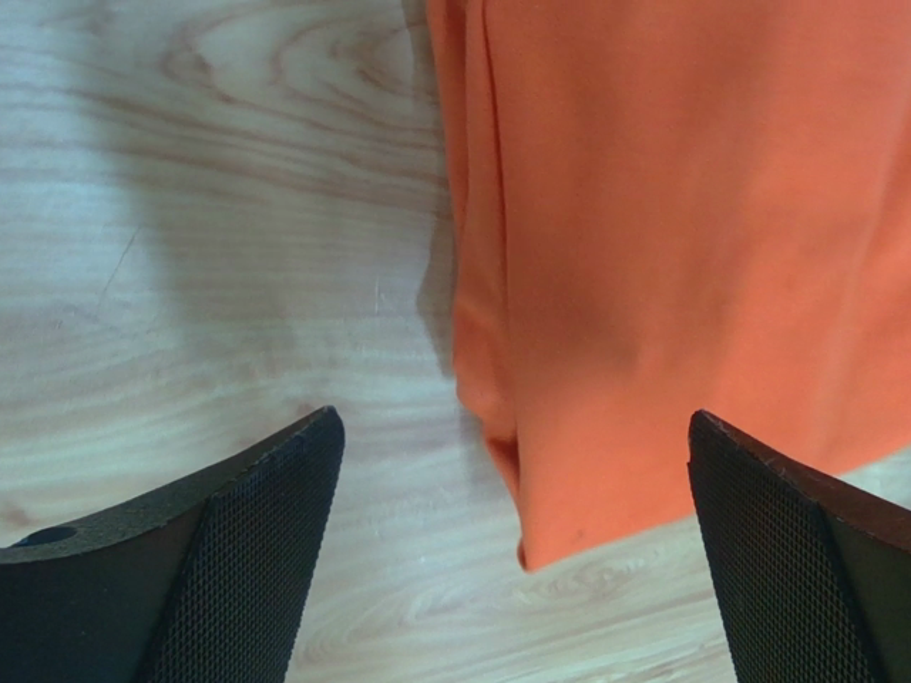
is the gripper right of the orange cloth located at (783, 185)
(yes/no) no
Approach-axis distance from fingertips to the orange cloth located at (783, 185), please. Estimated 5.8 centimeters.
